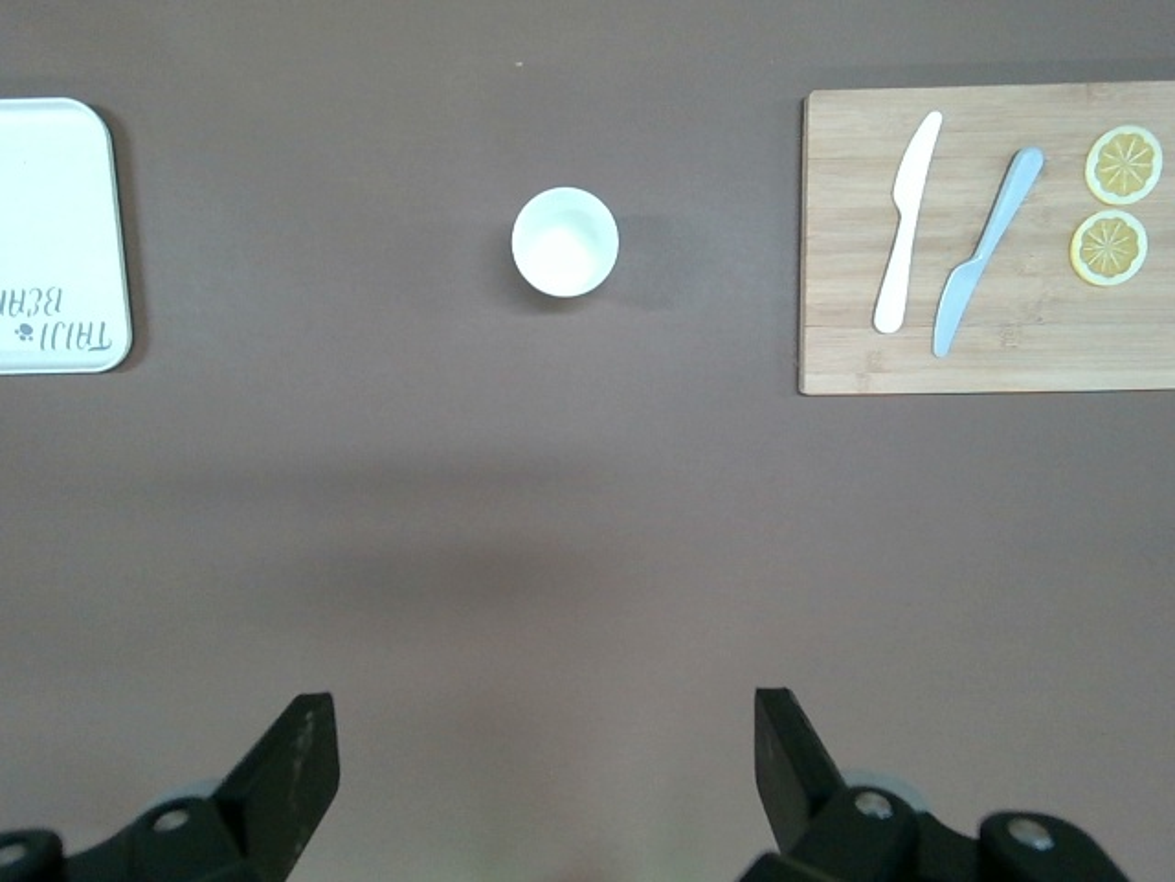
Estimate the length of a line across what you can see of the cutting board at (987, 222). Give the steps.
Physical size: about 23.6 cm
Edges: (987, 87), (987, 390)
Apparent size = 390 - 87 = 303 px
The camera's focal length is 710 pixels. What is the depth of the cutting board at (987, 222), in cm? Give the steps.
Distance from the camera = focal length * physical size / apparent size = 710 * 23.6 / 303 = 55.3 cm
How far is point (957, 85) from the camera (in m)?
0.561
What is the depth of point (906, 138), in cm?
55.2
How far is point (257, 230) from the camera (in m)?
0.590
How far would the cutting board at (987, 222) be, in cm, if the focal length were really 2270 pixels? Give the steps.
Distance from the camera = focal length * physical size / apparent size = 2270 * 23.6 / 303 = 176.8 cm
